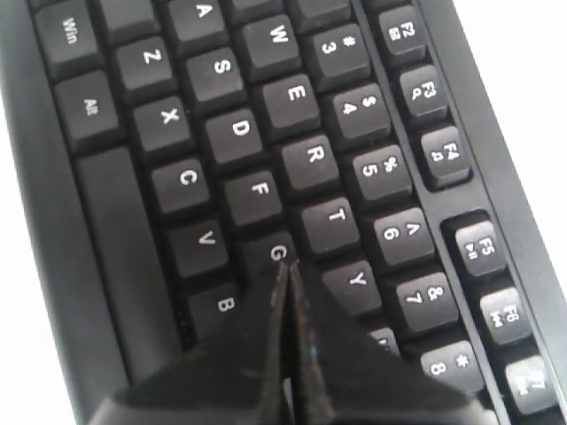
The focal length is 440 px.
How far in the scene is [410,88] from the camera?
12.9cm

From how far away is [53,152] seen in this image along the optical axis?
132 millimetres

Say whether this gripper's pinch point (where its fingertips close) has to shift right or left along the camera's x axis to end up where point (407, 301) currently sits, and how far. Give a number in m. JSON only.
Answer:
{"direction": "right", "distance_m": 0.033}

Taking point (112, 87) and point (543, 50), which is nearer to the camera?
point (112, 87)

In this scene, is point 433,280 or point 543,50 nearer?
point 433,280

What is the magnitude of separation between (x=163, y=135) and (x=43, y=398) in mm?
90

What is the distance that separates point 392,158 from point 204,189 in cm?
5.5

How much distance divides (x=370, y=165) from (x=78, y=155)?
0.284ft

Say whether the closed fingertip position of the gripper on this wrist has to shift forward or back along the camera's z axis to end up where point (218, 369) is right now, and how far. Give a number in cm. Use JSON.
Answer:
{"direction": "back", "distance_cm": 5.6}

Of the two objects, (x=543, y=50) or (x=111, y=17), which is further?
(x=543, y=50)

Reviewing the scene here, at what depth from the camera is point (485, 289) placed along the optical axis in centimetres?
12.3

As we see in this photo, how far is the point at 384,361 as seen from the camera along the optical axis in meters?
0.07

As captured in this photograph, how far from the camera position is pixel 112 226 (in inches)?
5.00

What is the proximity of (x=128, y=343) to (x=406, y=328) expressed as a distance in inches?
3.06

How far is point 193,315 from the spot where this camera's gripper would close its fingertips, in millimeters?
27

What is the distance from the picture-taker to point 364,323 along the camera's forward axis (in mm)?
123

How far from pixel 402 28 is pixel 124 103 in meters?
0.09

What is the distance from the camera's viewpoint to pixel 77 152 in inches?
5.15

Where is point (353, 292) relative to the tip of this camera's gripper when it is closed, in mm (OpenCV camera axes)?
(18, -6, 3)

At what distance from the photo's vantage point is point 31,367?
138mm

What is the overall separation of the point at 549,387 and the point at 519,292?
2.6cm

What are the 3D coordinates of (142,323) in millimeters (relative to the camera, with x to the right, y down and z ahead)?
(-40, 36, 124)

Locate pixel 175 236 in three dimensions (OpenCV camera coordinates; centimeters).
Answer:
(-3.1, 1.2, 12.6)

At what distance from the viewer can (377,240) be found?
125mm

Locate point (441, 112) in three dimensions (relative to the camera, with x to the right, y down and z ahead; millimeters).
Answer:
(47, -24, 129)
